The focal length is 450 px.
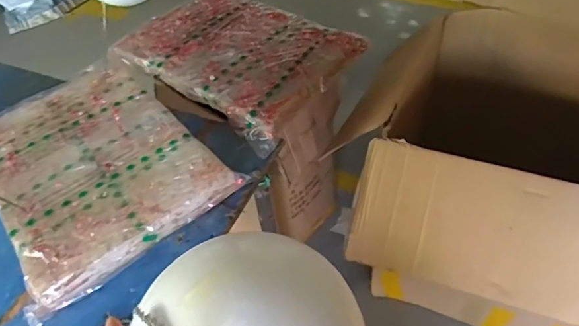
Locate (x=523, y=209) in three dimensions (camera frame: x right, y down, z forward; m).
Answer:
(0.449, 0.090, 0.829)

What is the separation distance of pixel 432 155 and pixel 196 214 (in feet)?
1.523

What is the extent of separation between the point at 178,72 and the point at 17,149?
0.359 m

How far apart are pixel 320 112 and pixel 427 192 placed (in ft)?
1.416

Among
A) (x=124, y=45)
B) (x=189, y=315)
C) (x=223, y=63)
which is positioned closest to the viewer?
(x=189, y=315)

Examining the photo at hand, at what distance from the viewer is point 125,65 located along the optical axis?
1.116 meters

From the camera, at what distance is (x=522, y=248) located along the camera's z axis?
834 millimetres

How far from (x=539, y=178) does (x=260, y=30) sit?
719 mm

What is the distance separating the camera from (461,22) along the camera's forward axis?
4.168 feet

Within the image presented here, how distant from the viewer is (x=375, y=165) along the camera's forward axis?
893 millimetres

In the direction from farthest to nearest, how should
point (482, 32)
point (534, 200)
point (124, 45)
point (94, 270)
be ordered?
point (482, 32), point (124, 45), point (534, 200), point (94, 270)

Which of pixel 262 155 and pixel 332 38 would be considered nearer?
pixel 262 155

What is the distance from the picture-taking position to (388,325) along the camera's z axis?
4.728ft

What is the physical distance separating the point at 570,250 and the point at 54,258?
0.898m

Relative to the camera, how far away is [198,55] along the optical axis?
1070 mm

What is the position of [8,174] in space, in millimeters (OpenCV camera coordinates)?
(-534, 22, 887)

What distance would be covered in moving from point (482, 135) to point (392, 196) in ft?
2.167

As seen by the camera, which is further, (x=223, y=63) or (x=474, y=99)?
(x=474, y=99)

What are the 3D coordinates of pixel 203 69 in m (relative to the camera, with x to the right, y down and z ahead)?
(-0.195, -0.213, 1.021)

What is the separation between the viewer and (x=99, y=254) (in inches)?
28.52

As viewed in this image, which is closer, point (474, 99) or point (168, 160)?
point (168, 160)

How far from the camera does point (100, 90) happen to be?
105.5 centimetres

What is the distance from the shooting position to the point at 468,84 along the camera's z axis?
53.71 inches
